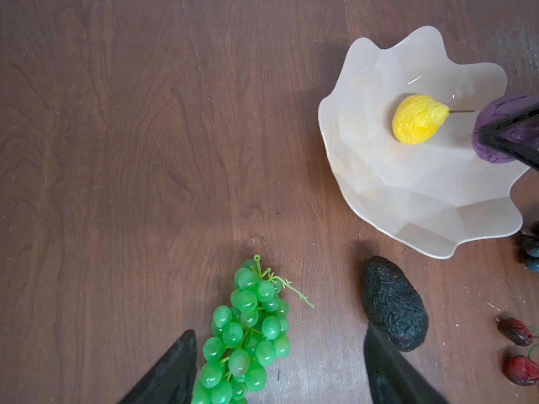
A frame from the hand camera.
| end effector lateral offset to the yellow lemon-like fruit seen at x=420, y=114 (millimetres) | right 168 |
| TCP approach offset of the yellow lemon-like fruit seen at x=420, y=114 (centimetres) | 22 |
